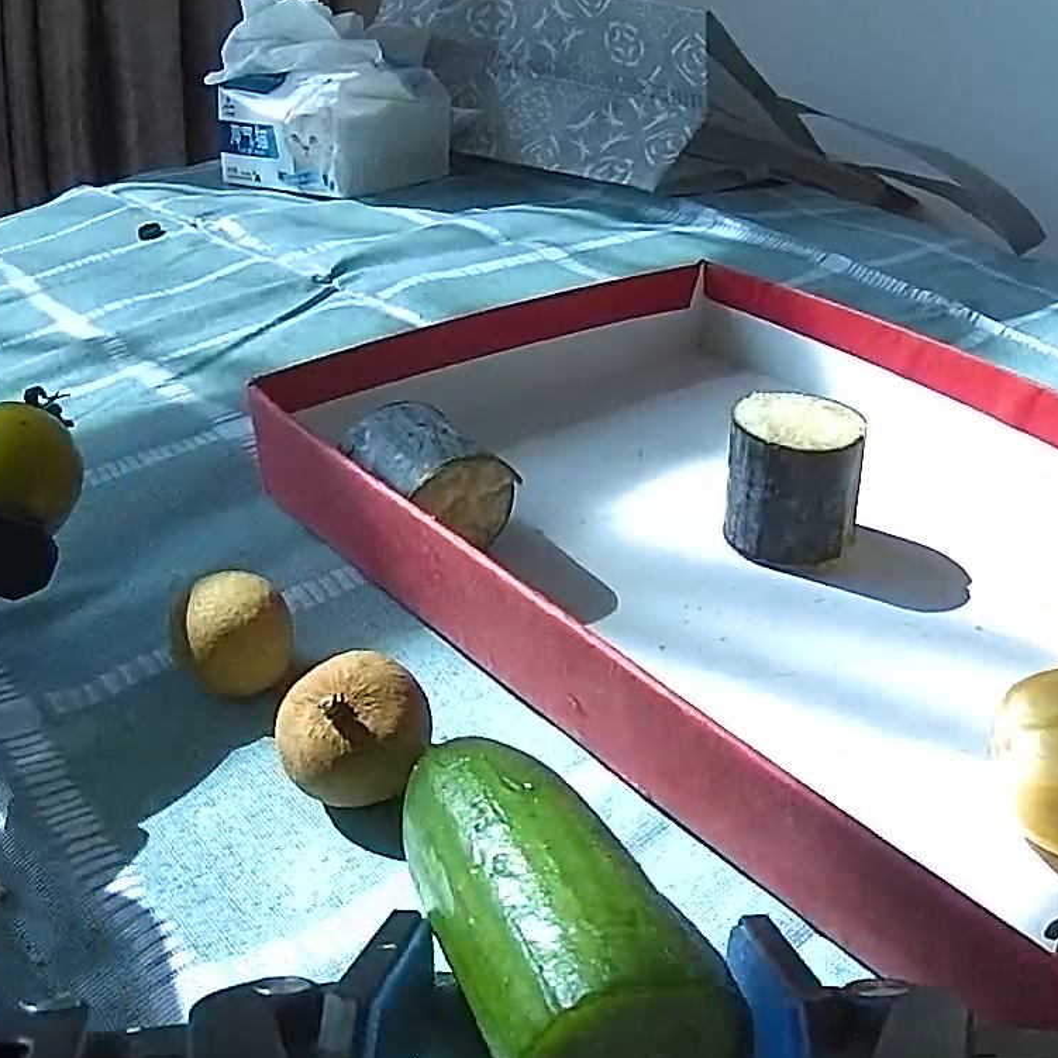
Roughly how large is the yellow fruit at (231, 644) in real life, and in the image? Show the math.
Physical size ≈ 2.6 cm
Endpoints: (231, 571), (231, 698)
Size in pixels = 698 - 571 = 127 px
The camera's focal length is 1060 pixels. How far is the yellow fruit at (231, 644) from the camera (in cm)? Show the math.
Depth = focal length * physical size / size in pixels = 1060 * 2.6 / 127 = 21.7 cm
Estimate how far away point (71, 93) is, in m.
0.909
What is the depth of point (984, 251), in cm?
53.9
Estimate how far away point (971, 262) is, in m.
0.515
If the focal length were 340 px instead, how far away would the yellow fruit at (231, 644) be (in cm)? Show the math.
Depth = focal length * physical size / size in pixels = 340 * 2.6 / 127 = 7.0 cm
